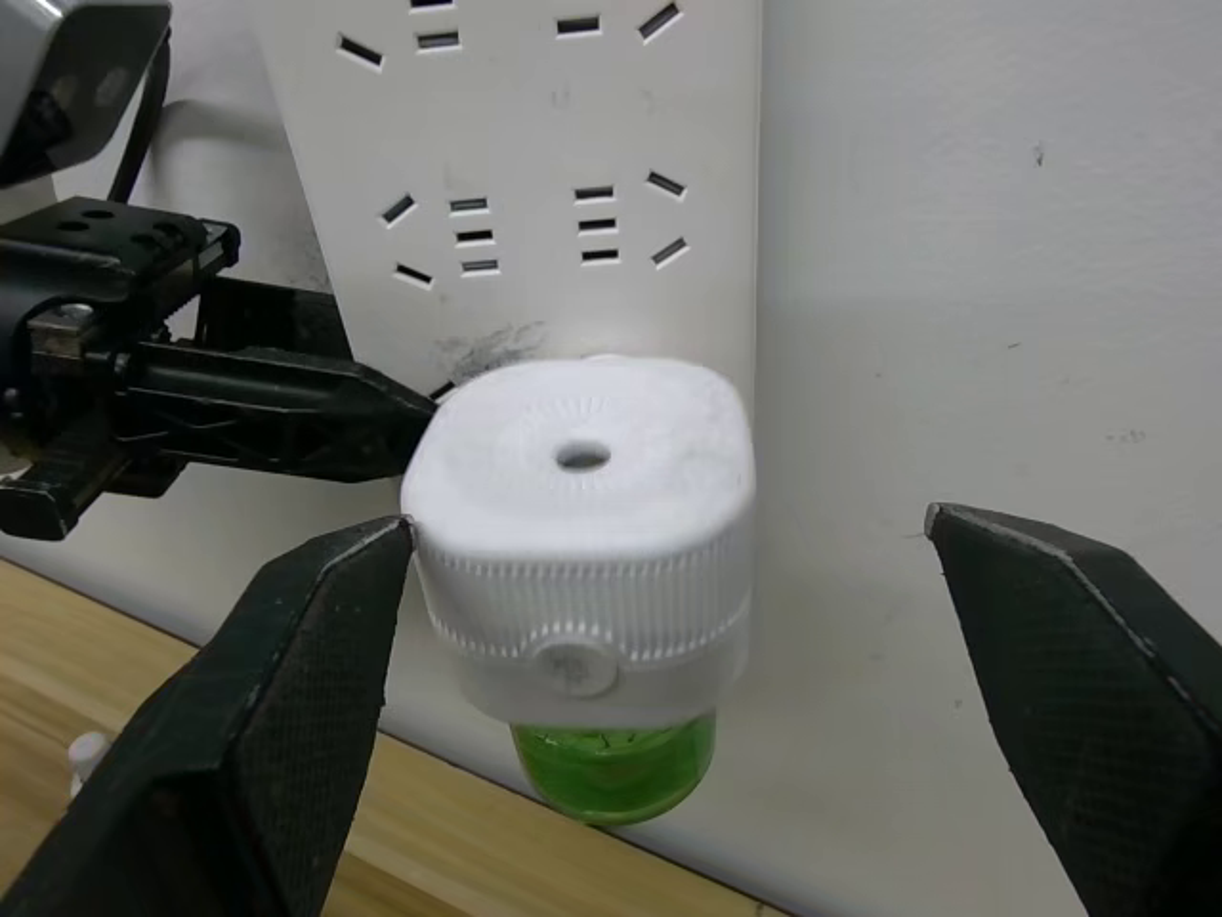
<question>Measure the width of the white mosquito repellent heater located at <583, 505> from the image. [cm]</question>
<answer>roughly 4.9 cm</answer>
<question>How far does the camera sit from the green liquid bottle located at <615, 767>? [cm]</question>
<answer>roughly 14.0 cm</answer>
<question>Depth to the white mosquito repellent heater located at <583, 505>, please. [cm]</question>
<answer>roughly 10.8 cm</answer>
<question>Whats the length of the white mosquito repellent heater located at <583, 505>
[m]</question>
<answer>roughly 0.091 m</answer>
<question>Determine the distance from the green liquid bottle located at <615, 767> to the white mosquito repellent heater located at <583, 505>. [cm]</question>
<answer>roughly 6.1 cm</answer>
